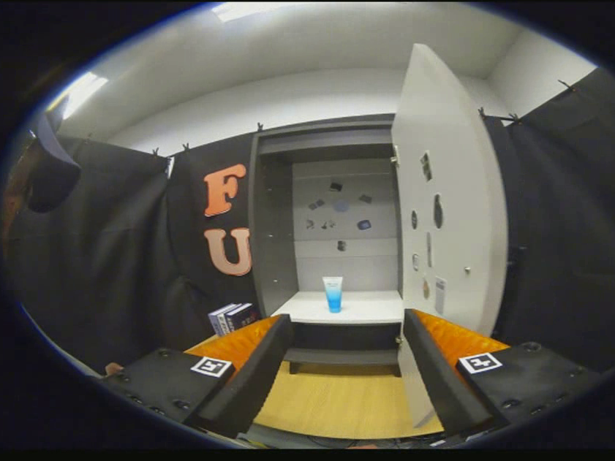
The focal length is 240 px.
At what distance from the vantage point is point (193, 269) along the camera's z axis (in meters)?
1.228

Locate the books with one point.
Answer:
[232,317]

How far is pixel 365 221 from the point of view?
86.2 cm

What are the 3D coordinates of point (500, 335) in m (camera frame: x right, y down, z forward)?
(0.842, 0.555, 0.713)

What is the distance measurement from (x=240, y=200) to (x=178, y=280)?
648 millimetres

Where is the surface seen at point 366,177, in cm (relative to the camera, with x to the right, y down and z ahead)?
(21.6, -23.1, 85.7)

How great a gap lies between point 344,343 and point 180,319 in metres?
0.937

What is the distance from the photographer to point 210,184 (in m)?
1.214

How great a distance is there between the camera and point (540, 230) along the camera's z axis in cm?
61.5

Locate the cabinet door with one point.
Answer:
(448, 204)

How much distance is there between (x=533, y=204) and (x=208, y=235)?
1553 millimetres

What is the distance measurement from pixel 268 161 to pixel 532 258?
43.67 inches

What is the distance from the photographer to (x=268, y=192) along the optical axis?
0.755 metres

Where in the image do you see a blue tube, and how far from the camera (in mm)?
[333,294], 684 mm

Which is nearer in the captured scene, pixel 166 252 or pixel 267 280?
pixel 267 280

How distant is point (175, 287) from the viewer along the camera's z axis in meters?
1.192

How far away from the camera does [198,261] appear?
1223mm

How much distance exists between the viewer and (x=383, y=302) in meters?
0.724

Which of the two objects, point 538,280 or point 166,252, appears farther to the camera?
point 166,252

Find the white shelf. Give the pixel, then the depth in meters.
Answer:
(371,310), 0.674 meters

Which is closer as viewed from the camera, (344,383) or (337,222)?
(344,383)
